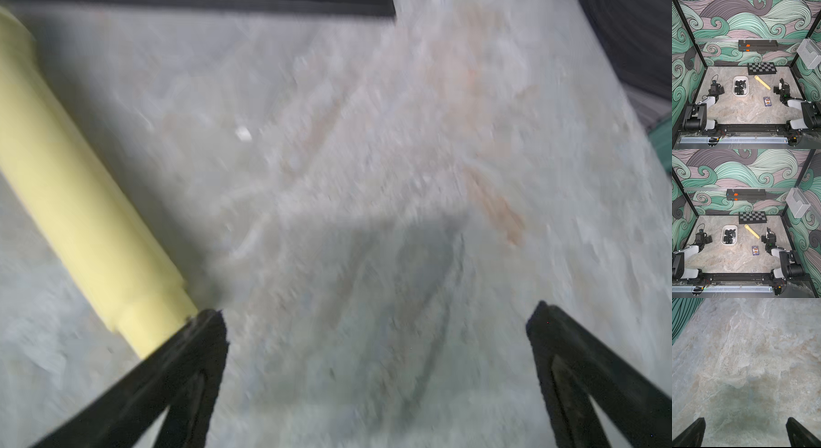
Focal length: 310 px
end effector line-up move for the flashlight at column 52, row 169: Left by 15.7 cm, then up by 3.1 cm
the flashlight at column 52, row 169 ahead of fingertips along the approach axis: 7.6 cm
